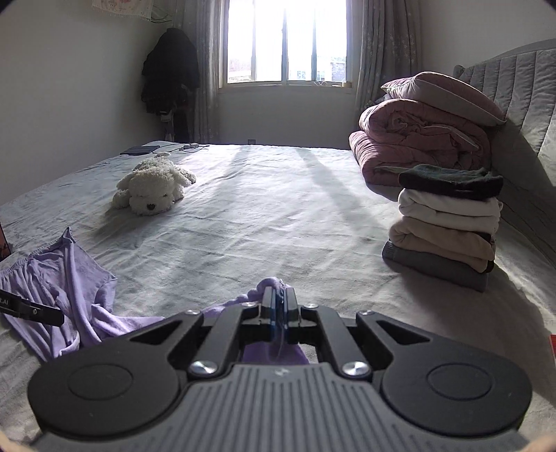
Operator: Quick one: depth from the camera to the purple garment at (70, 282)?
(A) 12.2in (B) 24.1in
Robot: A
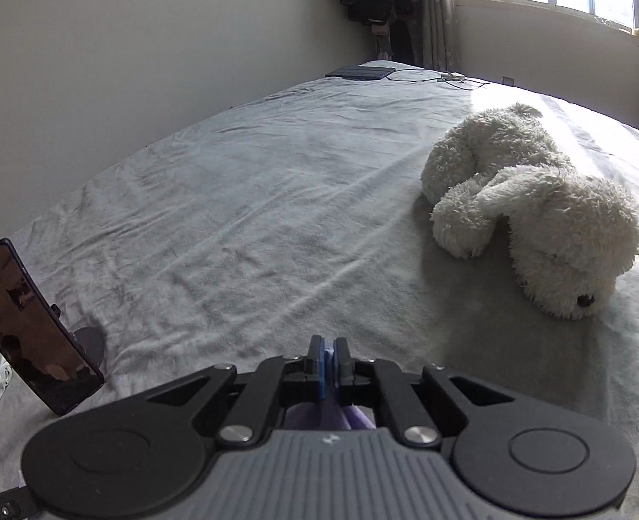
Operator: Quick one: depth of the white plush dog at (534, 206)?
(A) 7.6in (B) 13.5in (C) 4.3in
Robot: A
